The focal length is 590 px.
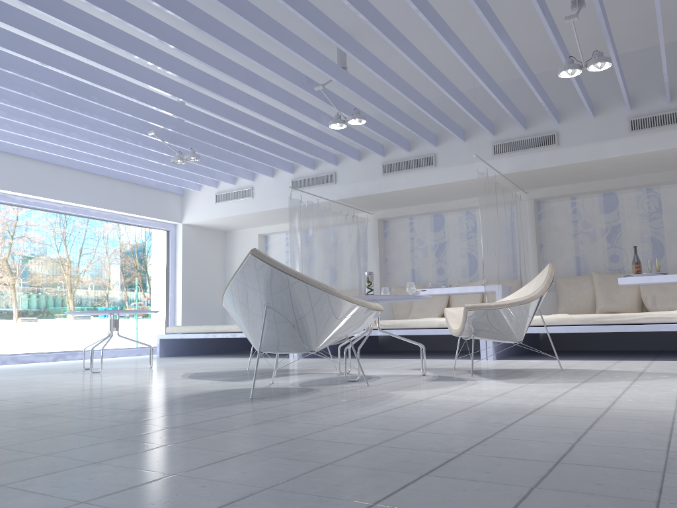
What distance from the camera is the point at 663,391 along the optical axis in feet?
9.19

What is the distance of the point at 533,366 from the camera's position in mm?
4548

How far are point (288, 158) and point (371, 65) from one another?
2.72 m

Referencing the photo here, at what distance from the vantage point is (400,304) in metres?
8.05

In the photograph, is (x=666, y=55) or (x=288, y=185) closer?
(x=666, y=55)

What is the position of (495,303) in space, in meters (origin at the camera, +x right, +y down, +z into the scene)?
(1.00, 0.31, 3.74)

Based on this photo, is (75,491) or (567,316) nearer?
(75,491)

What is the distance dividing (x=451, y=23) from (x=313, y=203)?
8.94 ft

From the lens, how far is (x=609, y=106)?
20.0 ft

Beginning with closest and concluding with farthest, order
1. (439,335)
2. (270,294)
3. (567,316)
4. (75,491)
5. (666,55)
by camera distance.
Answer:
1. (75,491)
2. (270,294)
3. (567,316)
4. (666,55)
5. (439,335)

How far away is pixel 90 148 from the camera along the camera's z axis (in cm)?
696

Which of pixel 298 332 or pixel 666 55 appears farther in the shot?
pixel 666 55

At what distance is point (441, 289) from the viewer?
660 centimetres

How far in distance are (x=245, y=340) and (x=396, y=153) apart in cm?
389

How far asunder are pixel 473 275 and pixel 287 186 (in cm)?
282

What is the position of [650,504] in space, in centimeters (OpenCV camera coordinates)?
(58, 47, 109)

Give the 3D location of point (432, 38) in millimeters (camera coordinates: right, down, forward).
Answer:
(900, -2077, 5641)

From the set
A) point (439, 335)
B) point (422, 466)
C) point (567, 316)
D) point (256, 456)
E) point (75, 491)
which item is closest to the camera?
point (75, 491)

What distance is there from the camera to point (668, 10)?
206 inches

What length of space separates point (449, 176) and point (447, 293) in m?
1.40

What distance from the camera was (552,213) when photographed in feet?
24.4

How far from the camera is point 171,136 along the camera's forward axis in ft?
21.9

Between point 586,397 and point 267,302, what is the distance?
161cm
